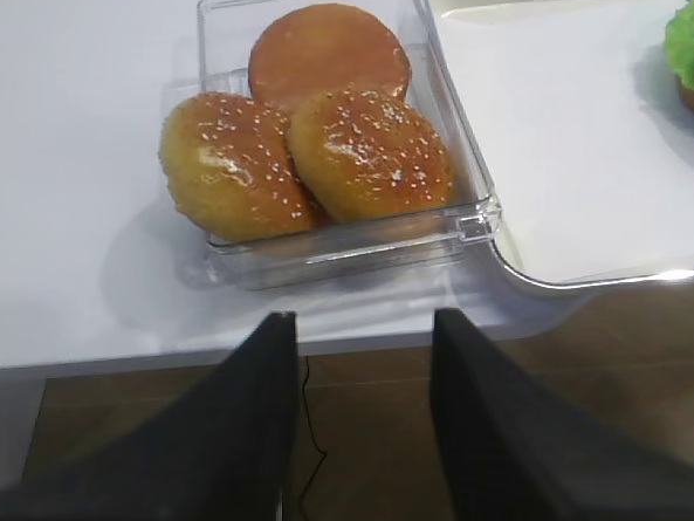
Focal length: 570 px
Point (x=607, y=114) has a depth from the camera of 13.9 in.
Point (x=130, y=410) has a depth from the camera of 43.3 in.
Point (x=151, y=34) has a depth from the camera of 16.8 in.
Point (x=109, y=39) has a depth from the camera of 16.8 in.
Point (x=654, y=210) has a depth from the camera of 12.4 in.
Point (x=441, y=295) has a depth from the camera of 11.6 in.
